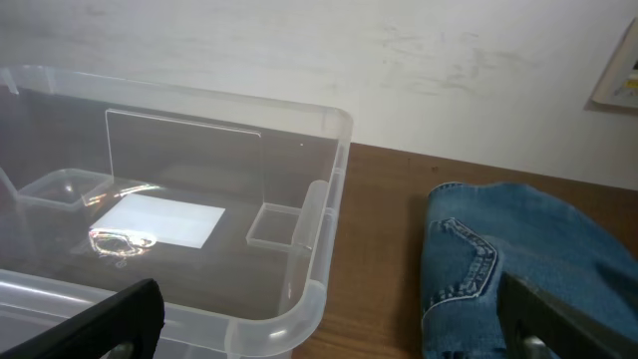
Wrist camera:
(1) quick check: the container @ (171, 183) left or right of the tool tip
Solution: left
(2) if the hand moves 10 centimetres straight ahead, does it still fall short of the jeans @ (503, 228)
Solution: yes
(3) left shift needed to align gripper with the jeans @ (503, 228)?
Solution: no
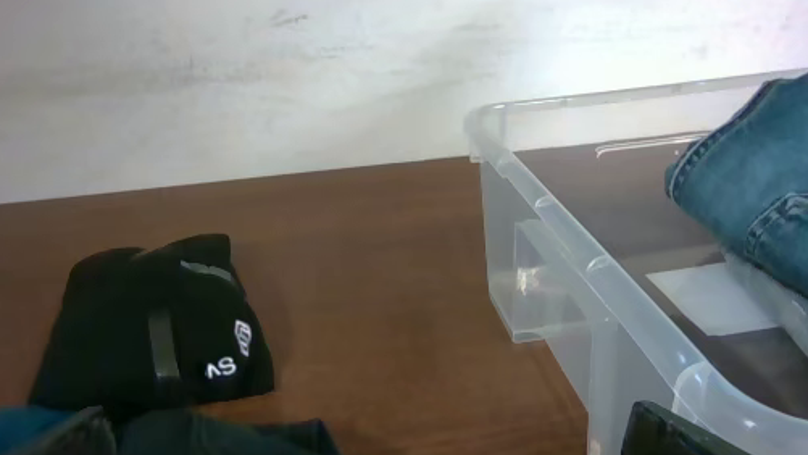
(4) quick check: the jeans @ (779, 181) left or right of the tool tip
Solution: right
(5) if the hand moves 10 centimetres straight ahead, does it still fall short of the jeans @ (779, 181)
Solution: yes
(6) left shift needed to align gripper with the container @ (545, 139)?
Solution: no
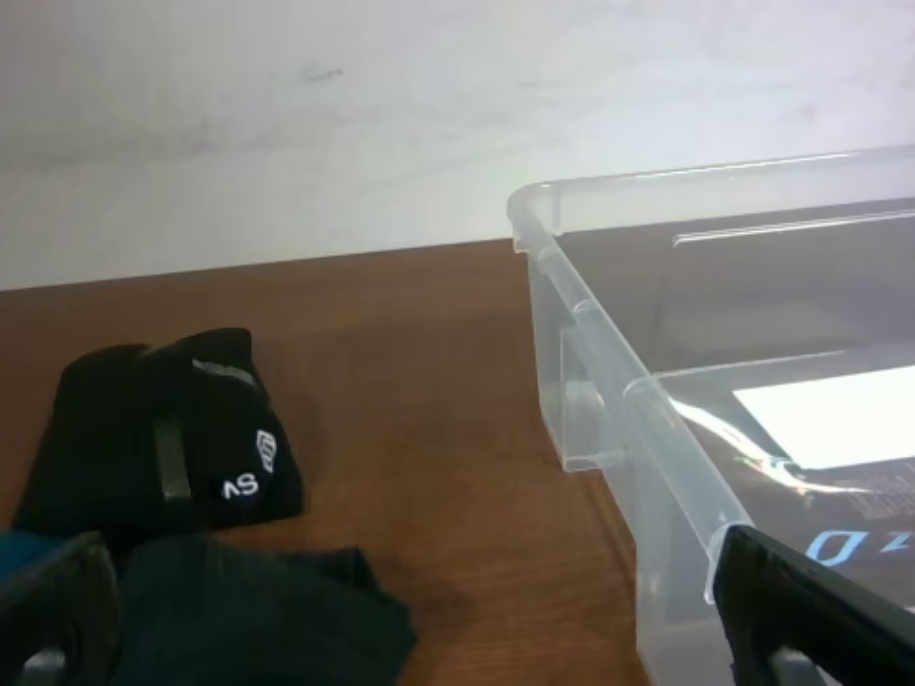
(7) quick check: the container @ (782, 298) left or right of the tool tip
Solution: right
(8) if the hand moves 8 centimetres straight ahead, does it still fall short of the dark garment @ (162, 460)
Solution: yes
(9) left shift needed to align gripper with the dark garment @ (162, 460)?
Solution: yes
